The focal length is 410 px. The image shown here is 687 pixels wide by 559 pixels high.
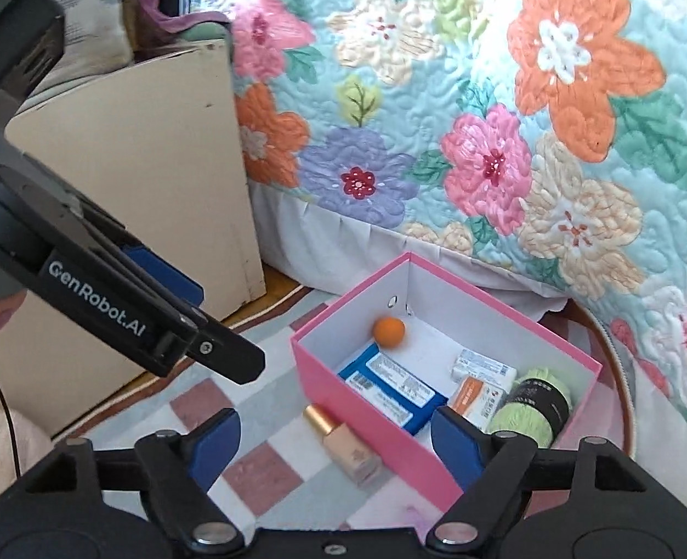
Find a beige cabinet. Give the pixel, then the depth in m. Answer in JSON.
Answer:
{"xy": [130, 189], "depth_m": 0.401}

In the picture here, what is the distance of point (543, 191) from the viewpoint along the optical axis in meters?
0.361

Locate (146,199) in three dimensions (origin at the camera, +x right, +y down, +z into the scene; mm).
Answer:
(-222, -95, 420)

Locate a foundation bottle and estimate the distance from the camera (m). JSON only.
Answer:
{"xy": [343, 448], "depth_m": 0.402}

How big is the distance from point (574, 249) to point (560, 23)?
217 millimetres

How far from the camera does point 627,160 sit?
260 mm

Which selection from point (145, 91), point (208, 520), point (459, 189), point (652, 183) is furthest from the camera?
point (459, 189)

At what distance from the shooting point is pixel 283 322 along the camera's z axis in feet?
1.933

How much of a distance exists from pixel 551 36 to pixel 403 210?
308mm

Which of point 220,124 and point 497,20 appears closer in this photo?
point 497,20

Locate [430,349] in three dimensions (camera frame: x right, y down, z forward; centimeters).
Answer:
(11.6, 9.2, 53.3)

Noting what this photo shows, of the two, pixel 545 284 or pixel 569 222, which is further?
pixel 545 284

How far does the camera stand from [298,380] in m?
0.509

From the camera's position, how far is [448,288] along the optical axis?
1.629ft

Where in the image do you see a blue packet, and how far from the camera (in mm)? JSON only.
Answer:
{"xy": [390, 386], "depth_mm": 471}

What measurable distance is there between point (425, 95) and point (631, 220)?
29.1 cm

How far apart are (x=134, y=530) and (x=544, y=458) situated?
3.40 inches

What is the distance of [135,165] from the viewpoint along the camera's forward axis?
0.393 m

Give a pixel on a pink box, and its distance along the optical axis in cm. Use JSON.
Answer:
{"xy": [363, 407], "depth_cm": 36.9}

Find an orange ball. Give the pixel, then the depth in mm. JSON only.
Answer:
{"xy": [389, 331], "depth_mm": 520}

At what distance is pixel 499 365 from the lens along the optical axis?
47.8 centimetres

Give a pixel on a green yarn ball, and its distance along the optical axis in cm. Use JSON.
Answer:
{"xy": [530, 409], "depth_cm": 37.2}

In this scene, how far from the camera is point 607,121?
260 mm
